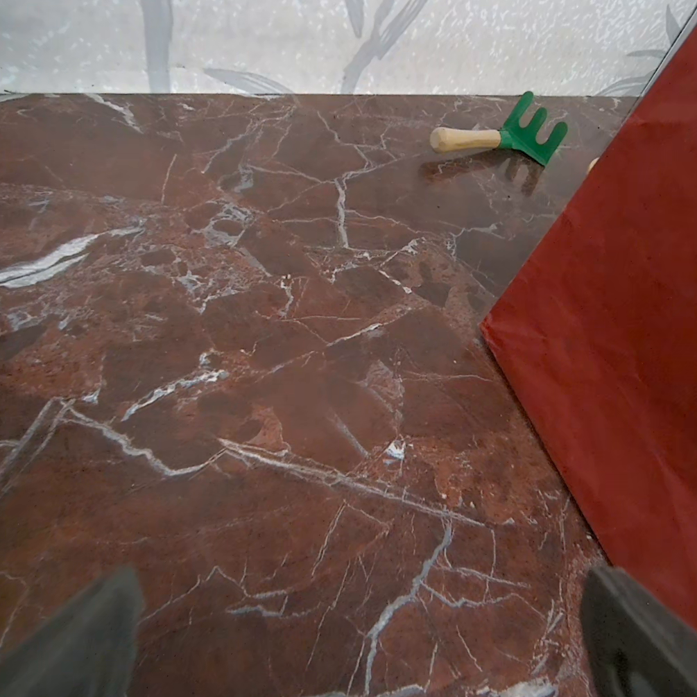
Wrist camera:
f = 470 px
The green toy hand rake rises 0.024 metres from the tabletop.
